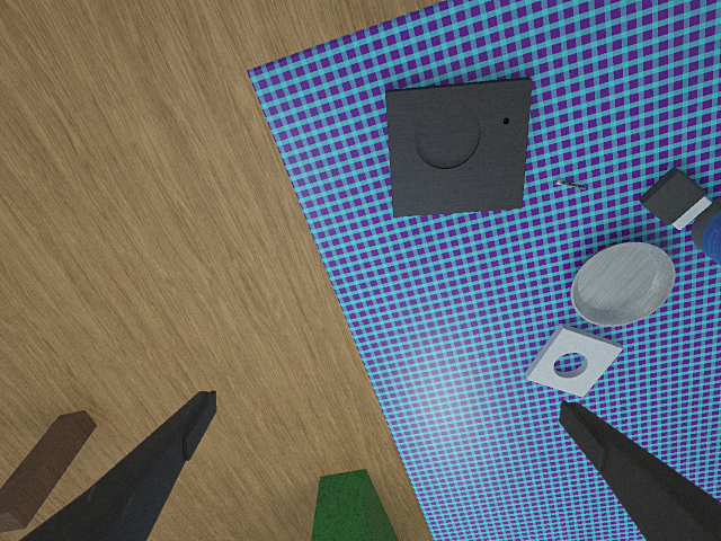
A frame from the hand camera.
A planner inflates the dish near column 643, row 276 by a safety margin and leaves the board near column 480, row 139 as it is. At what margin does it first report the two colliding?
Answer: around 7.2 cm
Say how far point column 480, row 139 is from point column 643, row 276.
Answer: around 19.1 cm
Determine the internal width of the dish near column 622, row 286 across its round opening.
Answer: around 7.8 cm
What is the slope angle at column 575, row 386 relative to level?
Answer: around 0°
